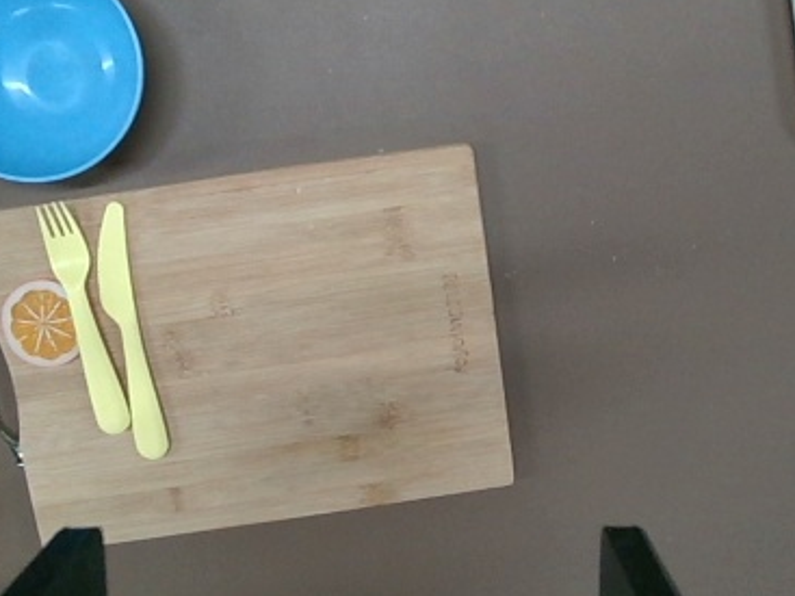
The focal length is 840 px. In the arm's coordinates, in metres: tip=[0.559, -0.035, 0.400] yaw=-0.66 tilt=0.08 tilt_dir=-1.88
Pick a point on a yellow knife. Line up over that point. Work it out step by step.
Yellow knife: at (113, 261)
Spot straight below the gripper: (374, 224)
Gap right in the picture: about -0.171 m
Gap up in the picture: about -0.019 m
Picture right, in the arm's axes = (cos(yaw), sin(yaw)) = (cos(-0.66), sin(-0.66)) = (0.790, -0.613)
Picture up, in the arm's axes = (-sin(yaw), cos(yaw)) = (0.613, 0.790)
Move = gap right * picture right + gap up * picture up = -0.171 * (0.790, -0.613) + (-0.019) * (0.613, 0.790) = (-0.147, 0.090) m
New position = tip + move = (0.559, -0.035) + (-0.147, 0.090) = (0.412, 0.055) m
Distance to move = sqrt((-0.147)^2 + 0.090^2) = 0.172 m
Lined up before the move (within 0.02 m)? 0.172 >= 0.02, so no
